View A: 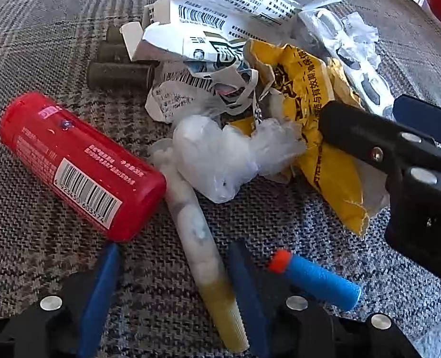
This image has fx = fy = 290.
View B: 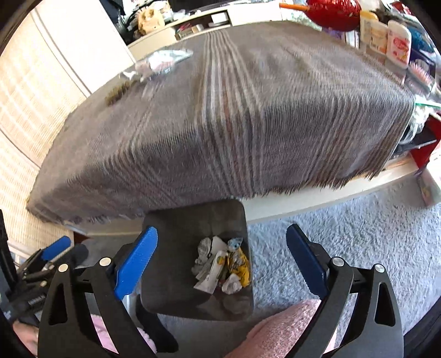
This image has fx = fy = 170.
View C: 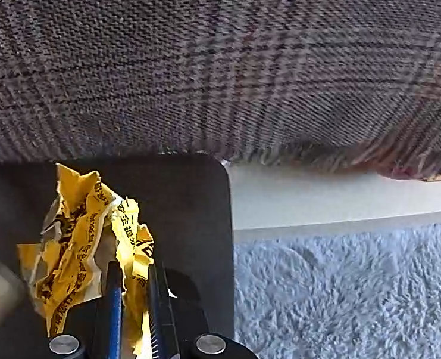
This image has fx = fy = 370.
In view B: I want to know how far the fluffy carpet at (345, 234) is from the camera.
14.6in

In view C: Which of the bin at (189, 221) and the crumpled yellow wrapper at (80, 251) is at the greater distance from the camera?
the bin

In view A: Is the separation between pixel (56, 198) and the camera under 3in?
no

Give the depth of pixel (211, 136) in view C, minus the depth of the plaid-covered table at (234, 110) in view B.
3.3in

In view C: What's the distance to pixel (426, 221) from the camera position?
18.4in

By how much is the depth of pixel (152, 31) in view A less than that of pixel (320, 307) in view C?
12.1in

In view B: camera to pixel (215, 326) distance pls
13.6in

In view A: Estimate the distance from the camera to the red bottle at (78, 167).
4.2in

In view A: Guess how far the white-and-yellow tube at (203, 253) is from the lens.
4.5in

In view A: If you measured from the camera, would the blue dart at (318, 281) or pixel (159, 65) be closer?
the blue dart at (318, 281)

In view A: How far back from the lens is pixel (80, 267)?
4.5in

